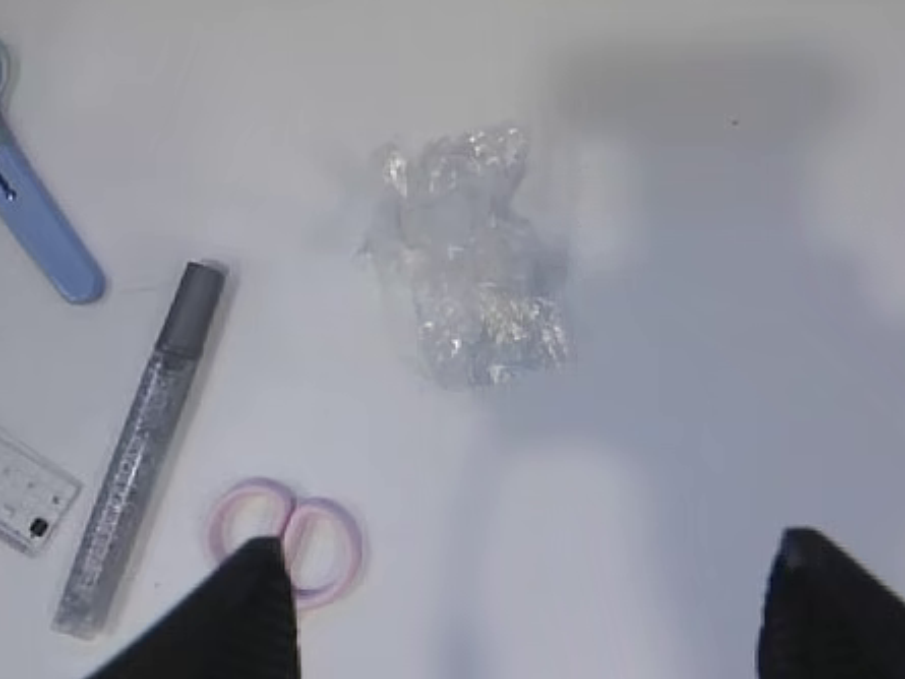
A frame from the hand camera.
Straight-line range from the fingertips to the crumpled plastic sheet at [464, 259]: 23 cm.
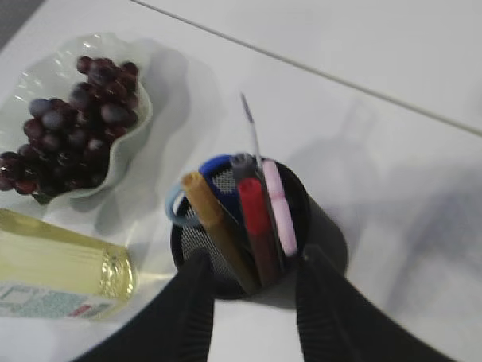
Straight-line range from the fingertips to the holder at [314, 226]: 9 cm.
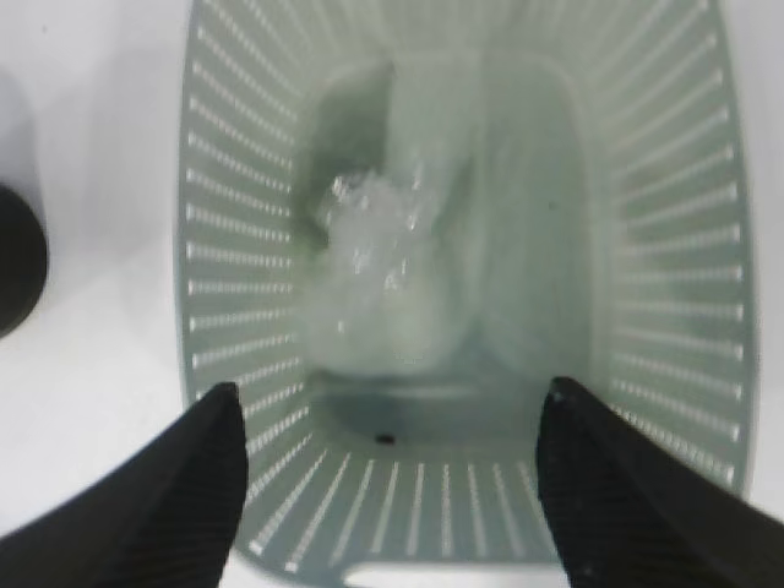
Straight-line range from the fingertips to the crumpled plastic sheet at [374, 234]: 14 cm.
